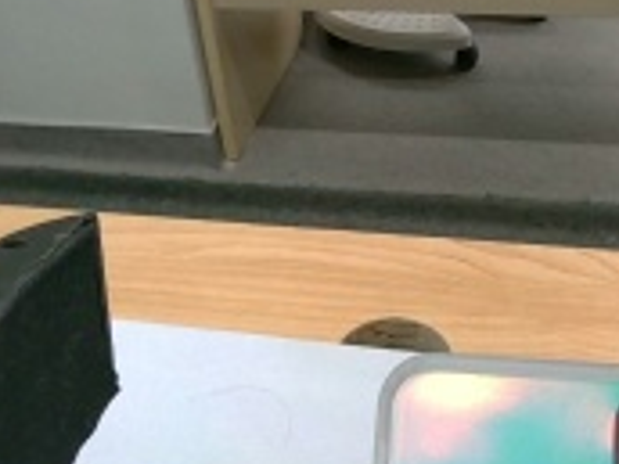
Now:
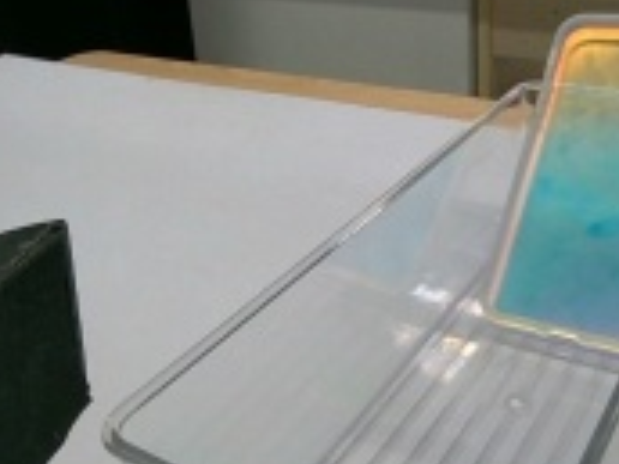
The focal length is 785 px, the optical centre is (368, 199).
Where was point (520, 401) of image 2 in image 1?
out of view
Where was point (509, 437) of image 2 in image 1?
out of view
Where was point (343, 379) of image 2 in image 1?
out of view
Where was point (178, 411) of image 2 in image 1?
out of view
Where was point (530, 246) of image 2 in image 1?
out of view
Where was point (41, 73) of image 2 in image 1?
out of view
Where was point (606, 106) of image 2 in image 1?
out of view
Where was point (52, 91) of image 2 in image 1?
out of view
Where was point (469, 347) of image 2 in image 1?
out of view
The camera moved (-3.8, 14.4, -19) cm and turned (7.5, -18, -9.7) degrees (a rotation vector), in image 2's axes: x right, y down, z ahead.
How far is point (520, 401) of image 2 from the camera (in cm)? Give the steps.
Match in image 1: out of view, so can't triangulate
Depth by eye ~ 27.3 cm
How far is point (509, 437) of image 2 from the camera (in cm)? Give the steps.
Match in image 1: out of view, so can't triangulate
Depth by eye ~ 25.8 cm
